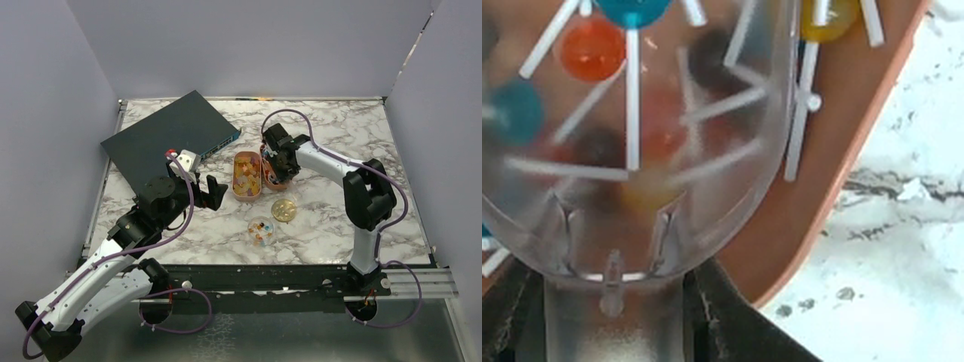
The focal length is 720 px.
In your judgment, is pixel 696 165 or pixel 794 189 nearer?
pixel 696 165

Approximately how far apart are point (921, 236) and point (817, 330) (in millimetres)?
42

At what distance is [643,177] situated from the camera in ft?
0.41

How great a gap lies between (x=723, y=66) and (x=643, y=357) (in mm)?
53

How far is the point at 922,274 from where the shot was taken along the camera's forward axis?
0.723 ft

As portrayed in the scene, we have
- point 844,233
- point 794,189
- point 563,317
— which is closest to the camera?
point 563,317

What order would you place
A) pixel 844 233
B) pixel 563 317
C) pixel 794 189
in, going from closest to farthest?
pixel 563 317
pixel 794 189
pixel 844 233

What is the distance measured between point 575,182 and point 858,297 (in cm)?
12.1

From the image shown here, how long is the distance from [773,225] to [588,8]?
6.3 centimetres

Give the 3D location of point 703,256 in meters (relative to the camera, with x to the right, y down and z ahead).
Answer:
(-0.004, 0.013, 0.128)

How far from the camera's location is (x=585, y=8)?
0.12 metres

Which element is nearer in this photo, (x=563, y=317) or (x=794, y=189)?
(x=563, y=317)

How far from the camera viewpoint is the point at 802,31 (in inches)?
5.47

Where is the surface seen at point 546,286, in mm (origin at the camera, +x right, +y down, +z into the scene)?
(-29, 17, 117)

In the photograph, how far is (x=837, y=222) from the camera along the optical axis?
0.663ft

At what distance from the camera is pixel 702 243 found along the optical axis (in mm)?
126

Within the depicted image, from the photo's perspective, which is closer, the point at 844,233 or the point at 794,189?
the point at 794,189

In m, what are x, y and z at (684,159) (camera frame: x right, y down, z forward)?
(-0.007, -0.004, 0.127)

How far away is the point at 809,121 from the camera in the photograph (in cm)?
15.0

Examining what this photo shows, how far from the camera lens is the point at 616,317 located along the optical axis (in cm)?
12.2

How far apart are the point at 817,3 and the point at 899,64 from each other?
19 millimetres

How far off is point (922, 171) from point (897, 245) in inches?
0.99

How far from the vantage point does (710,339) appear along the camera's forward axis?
0.09 metres
